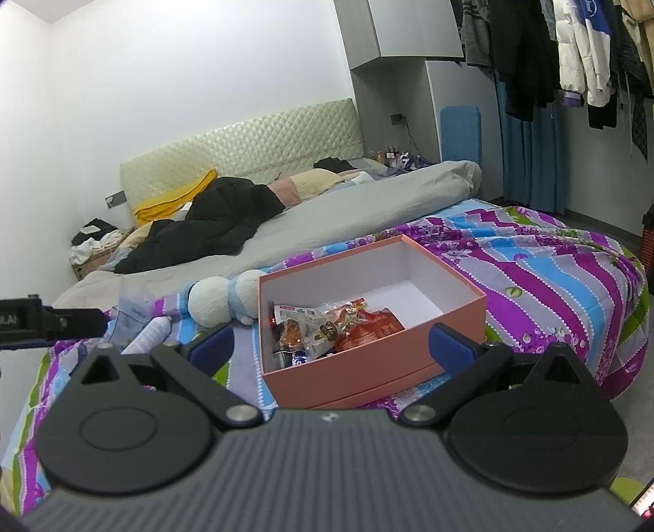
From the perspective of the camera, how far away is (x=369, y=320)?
554mm

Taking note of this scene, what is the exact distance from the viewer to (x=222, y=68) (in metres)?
1.840

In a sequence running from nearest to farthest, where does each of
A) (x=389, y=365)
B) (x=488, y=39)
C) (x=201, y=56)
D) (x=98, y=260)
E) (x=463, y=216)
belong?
(x=389, y=365)
(x=463, y=216)
(x=488, y=39)
(x=98, y=260)
(x=201, y=56)

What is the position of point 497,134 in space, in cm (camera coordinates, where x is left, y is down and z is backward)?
(-141.7, -100.9, -218.3)

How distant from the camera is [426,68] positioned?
70.20 inches

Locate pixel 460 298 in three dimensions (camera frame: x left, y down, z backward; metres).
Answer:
(-0.222, 0.078, -0.492)

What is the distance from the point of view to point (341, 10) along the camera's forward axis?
1.764 meters

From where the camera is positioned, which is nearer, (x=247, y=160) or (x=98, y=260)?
(x=98, y=260)

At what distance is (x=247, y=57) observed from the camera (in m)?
1.870

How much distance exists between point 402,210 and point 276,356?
0.706 metres

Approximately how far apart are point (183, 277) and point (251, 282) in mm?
349

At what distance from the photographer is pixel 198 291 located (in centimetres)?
68.3

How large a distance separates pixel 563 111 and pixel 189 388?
2686 mm

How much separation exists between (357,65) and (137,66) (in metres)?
1.688

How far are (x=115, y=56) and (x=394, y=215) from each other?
2.385 metres

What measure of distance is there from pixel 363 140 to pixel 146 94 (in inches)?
68.48

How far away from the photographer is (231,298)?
673mm

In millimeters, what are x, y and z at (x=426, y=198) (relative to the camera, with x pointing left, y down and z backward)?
(-351, -202, -1077)

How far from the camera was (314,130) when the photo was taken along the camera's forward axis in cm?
211.7

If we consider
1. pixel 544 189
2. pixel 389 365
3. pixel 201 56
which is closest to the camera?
pixel 389 365

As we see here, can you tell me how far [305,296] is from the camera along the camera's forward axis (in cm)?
68.0

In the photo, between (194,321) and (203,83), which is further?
(203,83)

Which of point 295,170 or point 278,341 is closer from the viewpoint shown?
point 278,341
